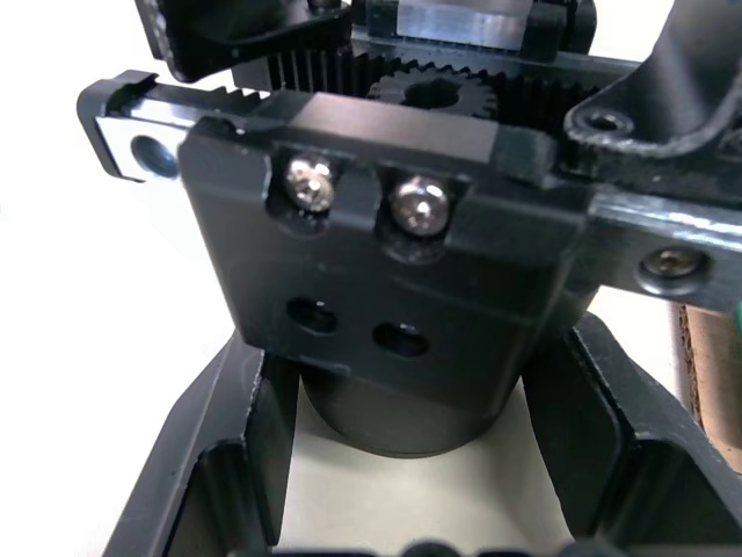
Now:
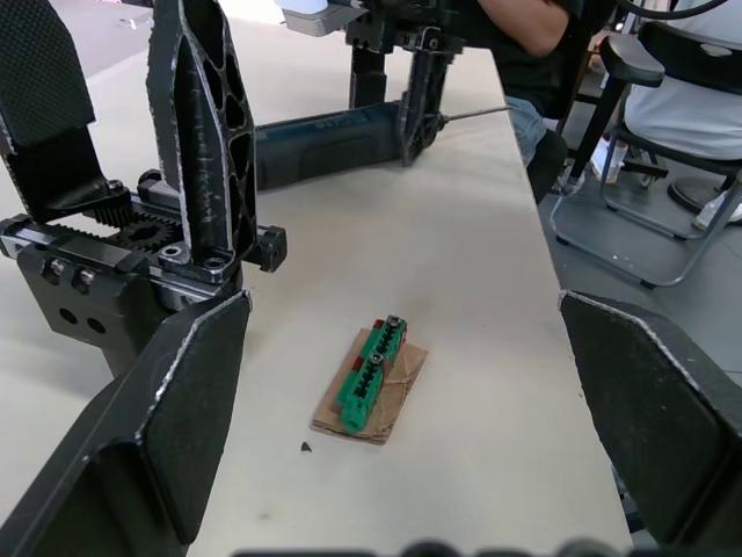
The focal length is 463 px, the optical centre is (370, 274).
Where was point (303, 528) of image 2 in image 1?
out of view
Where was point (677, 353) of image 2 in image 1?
on the gripper
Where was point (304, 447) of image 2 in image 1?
hidden
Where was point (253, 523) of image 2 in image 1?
out of view
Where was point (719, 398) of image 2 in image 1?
on the gripper
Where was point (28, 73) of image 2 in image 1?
out of view
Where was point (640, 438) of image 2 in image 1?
on the gripper
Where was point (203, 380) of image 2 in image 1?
on the gripper
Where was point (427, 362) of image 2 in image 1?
out of view
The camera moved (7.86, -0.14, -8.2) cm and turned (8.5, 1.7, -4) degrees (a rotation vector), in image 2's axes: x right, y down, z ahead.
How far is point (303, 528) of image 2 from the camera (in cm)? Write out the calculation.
Match in image 1: out of view, so can't triangulate
Depth ≈ 13.6 cm
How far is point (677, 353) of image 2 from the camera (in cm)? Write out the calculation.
Match in image 1: it moves with the camera, so can't triangulate
Depth ≈ 6.8 cm
